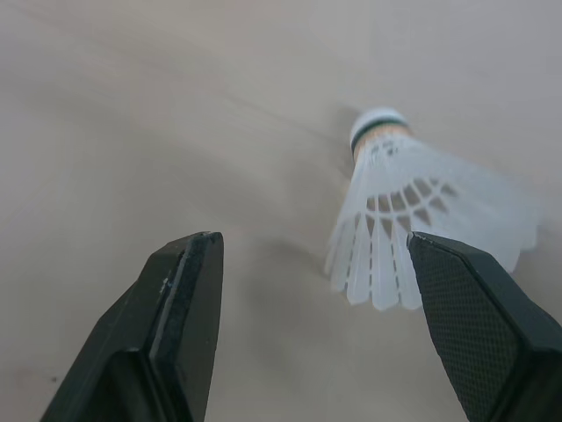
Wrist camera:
pixel (324, 103) depth from viewpoint (cm): 15.2
pixel (342, 349) depth from viewpoint (cm): 9.7
the white shuttlecock at pixel (413, 219) depth from viewpoint (cm): 13.7
